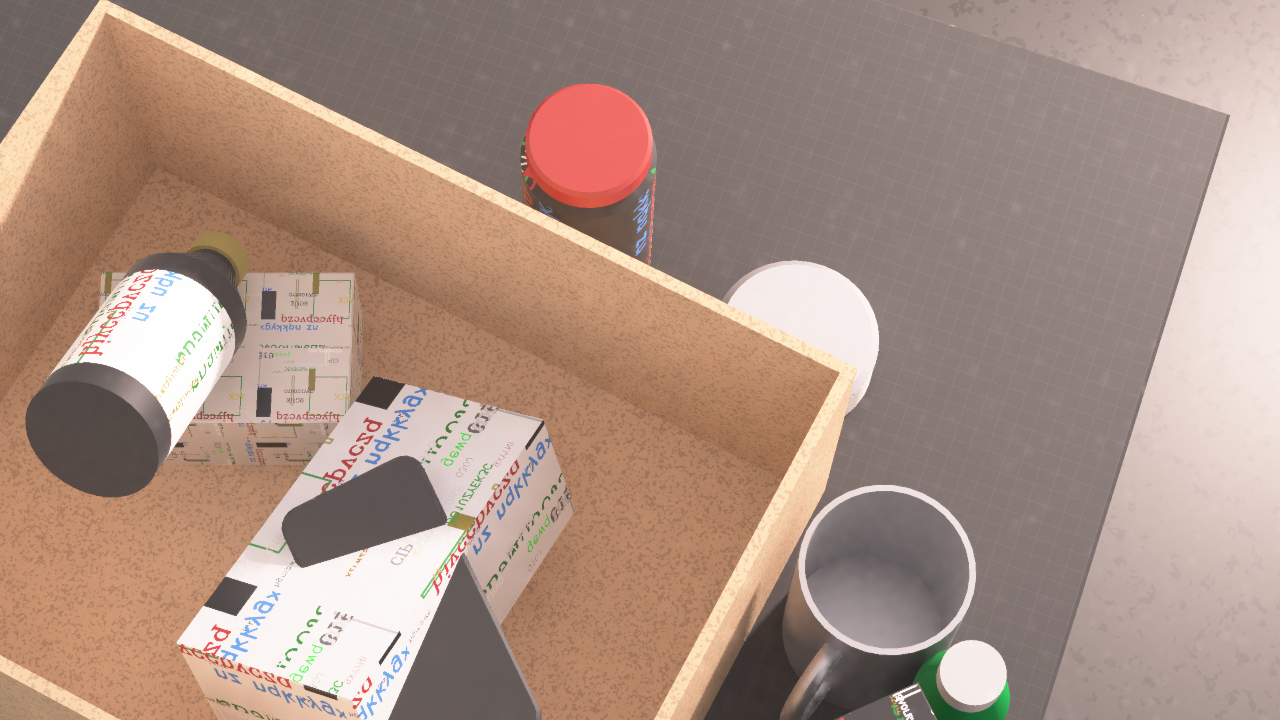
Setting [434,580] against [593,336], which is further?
[593,336]

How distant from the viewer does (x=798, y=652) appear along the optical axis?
1288 mm

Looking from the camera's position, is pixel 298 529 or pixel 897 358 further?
pixel 897 358

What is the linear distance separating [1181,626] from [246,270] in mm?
940

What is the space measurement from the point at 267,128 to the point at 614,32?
0.807 feet

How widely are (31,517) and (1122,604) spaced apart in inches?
37.14

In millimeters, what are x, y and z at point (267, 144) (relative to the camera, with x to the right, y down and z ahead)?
(-183, -106, 1299)

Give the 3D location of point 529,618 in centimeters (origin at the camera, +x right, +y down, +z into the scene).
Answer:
(-5.5, 12.9, 132.0)

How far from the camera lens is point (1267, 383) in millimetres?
2059

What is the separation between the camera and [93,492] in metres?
1.202

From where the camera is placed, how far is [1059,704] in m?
1.960

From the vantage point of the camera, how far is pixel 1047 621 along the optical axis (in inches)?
52.32

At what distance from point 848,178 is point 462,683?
0.385m

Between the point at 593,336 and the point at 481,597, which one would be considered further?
the point at 593,336

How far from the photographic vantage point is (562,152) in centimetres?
125.4

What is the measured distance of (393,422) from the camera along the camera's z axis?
1273 mm

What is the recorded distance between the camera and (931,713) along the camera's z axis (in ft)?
3.635
